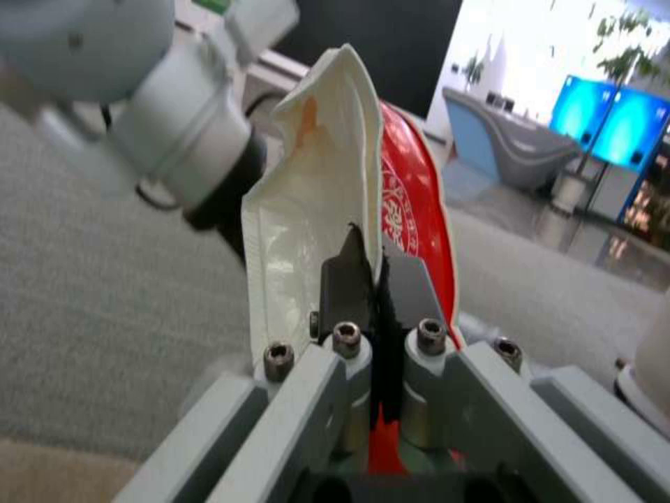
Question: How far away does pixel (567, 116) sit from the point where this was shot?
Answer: Approximately 150.4 in.

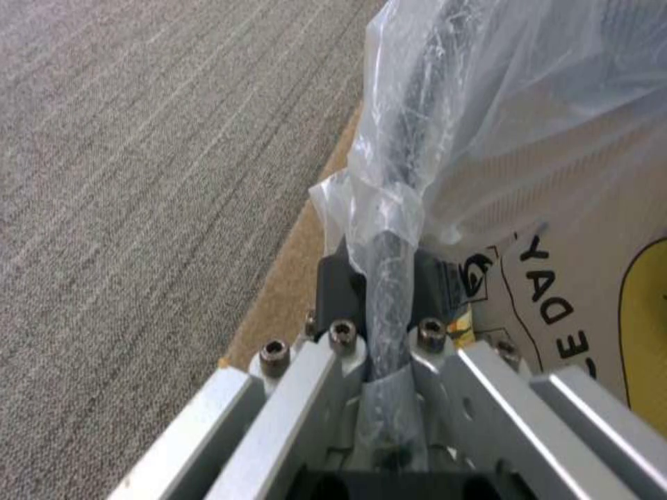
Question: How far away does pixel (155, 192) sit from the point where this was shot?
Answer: Approximately 18.6 in.

